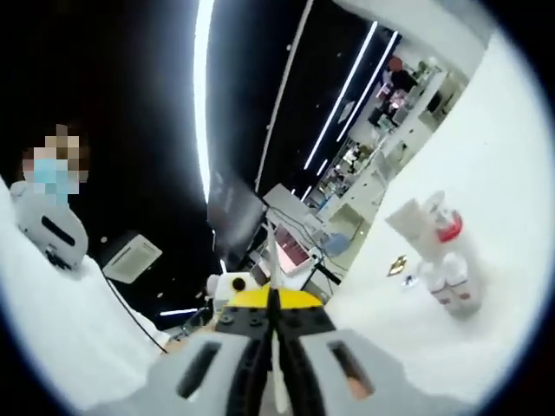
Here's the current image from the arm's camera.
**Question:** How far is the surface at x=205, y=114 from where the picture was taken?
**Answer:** 170.4 cm

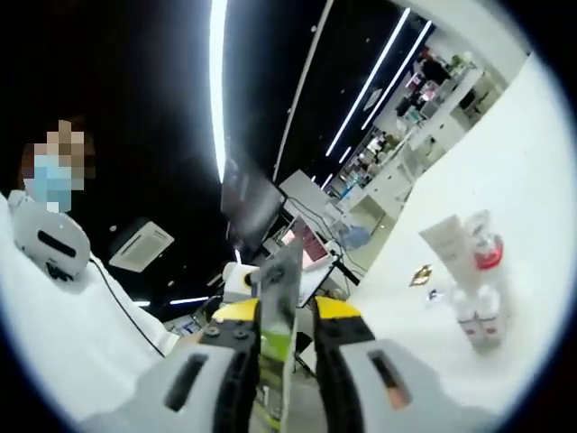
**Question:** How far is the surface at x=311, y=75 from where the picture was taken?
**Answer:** 253.5 cm

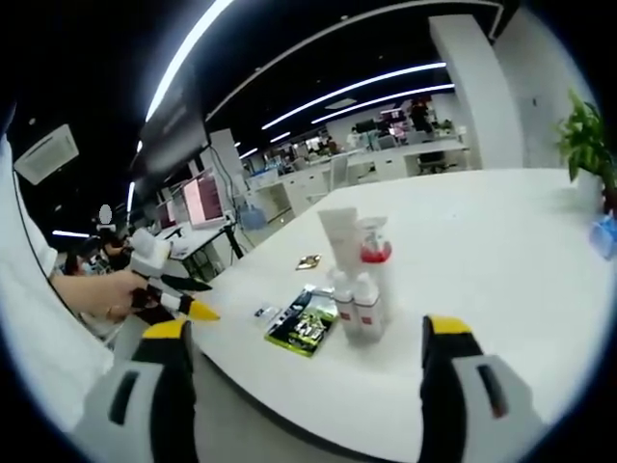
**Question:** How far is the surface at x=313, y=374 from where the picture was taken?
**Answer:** 23.6 cm

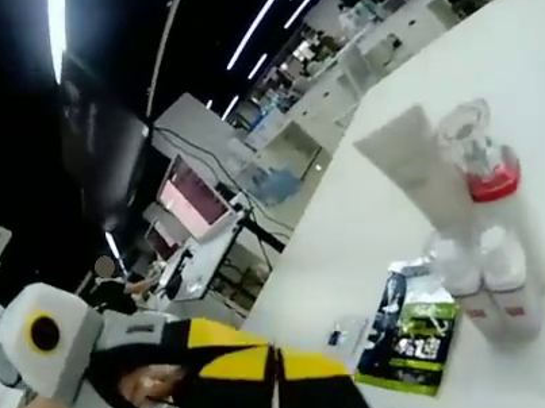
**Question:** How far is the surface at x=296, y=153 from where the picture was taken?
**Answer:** 398.2 cm

